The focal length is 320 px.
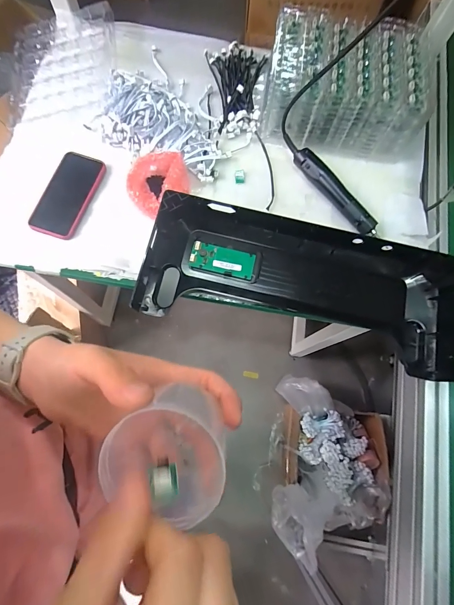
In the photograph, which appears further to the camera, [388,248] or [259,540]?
[259,540]

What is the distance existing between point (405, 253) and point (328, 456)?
0.73m

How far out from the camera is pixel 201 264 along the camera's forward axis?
55.5 centimetres

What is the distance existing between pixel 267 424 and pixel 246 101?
1060 millimetres

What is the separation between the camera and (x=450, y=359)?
1.627 feet

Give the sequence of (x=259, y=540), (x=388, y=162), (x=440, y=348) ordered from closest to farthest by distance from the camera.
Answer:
(x=440, y=348)
(x=388, y=162)
(x=259, y=540)

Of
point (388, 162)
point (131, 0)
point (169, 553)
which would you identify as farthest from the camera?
point (131, 0)

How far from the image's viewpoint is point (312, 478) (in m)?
0.97

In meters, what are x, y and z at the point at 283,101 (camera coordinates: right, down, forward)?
(0.101, -0.360, 0.577)

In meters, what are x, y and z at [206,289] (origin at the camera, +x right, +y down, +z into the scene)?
(-0.035, -0.023, 0.547)

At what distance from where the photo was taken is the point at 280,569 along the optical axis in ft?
3.69

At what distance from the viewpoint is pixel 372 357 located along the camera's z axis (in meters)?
1.26

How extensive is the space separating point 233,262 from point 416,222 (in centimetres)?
35.8

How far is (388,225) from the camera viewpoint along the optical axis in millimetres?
615

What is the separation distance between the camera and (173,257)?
552 millimetres

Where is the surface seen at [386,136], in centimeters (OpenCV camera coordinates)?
(30.4, -31.6, 61.4)

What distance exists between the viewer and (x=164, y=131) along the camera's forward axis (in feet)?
1.97

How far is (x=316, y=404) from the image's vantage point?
1049 millimetres

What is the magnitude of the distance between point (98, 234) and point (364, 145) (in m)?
0.54

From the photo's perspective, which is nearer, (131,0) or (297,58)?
(297,58)

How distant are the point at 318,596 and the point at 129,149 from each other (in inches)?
41.18

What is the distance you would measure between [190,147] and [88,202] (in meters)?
0.22

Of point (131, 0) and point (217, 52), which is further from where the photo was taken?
point (131, 0)
